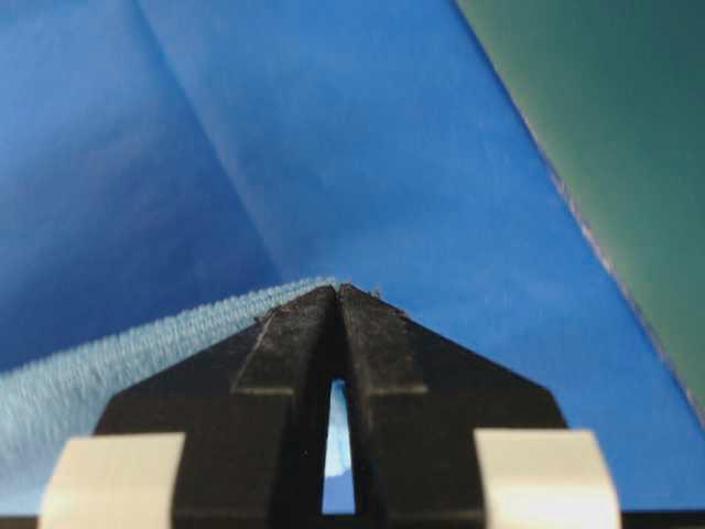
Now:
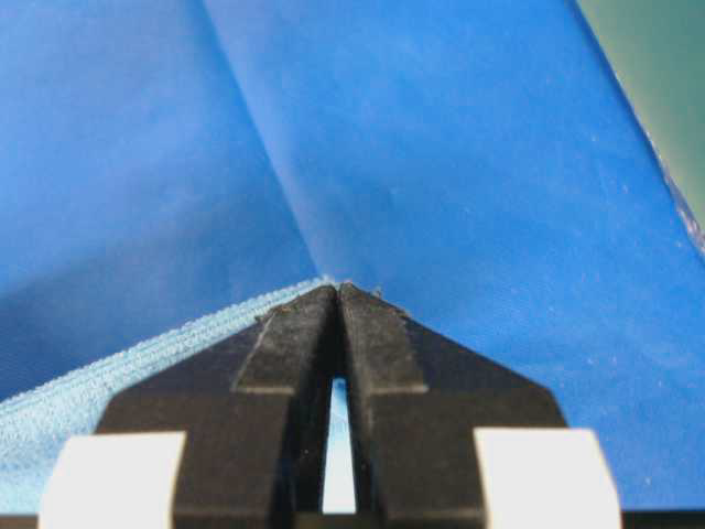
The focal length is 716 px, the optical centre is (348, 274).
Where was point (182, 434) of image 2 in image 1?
on the gripper
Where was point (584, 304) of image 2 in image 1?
[483, 265]
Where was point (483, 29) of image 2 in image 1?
[381, 40]
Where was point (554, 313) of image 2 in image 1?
[460, 275]
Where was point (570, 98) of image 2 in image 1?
[459, 93]
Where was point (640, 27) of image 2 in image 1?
[513, 25]
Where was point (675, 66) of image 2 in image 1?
[545, 57]
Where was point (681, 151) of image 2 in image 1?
[554, 129]
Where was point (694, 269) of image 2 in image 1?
[571, 227]
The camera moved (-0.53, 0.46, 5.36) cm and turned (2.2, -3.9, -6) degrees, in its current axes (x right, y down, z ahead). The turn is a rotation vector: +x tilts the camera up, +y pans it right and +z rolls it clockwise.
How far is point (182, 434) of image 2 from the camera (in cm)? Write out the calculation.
Same point in image 1: it moves with the camera, so can't triangulate
Estimated depth ≈ 7.8 cm
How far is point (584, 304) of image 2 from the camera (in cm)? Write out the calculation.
Same point in image 1: (483, 265)
Lens distortion: small
With the camera's turn undone = (483, 265) rotated by (-2.2, 3.9, 6) degrees = (533, 309)
Shift in x = 533 - 584 = -51 px
Pixels from centre = 533 - 348 = 185 px
Depth = (focal length · move right - pixels from centre · move ahead) / shift = (716 · (-0.53) - 185 · 5.36) / (-51) = (-379.48 - 991.6) / (-51) = -1371.08 / (-51) = 26.9 cm
